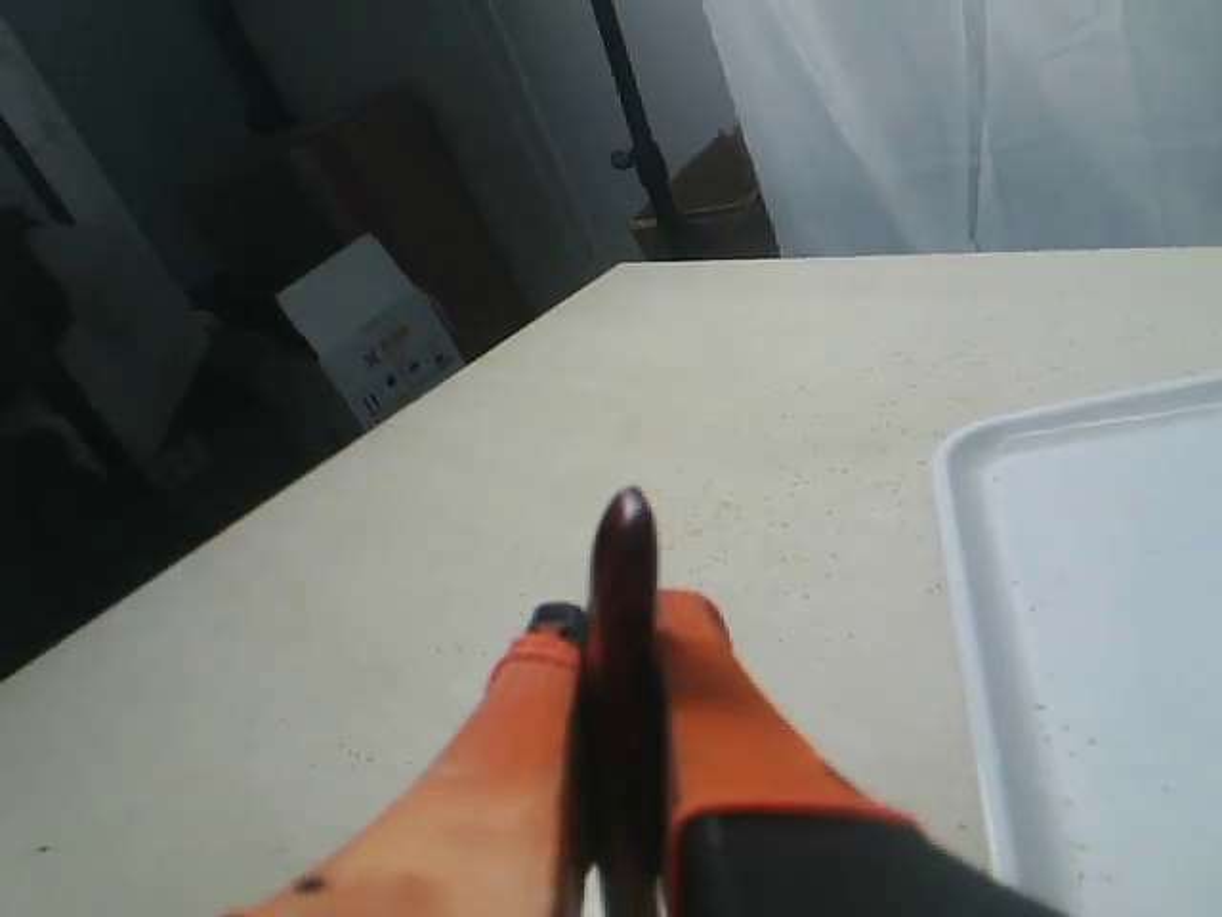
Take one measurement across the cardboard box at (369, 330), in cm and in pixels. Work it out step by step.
True size ≈ 20.5 cm
Opposite edges: (321, 363), (425, 293)
Apparent size = √((425 − 321)² + (363 − 293)²) = 125 px
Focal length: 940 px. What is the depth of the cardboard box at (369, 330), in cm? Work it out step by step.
Depth = focal length × true size / apparent size = 940 × 20.5 / 125 = 154.2 cm
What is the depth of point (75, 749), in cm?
49.2
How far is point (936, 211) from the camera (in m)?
0.749
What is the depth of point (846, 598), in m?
0.361
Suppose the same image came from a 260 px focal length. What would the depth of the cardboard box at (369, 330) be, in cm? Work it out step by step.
Depth = focal length × true size / apparent size = 260 × 20.5 / 125 = 42.6 cm
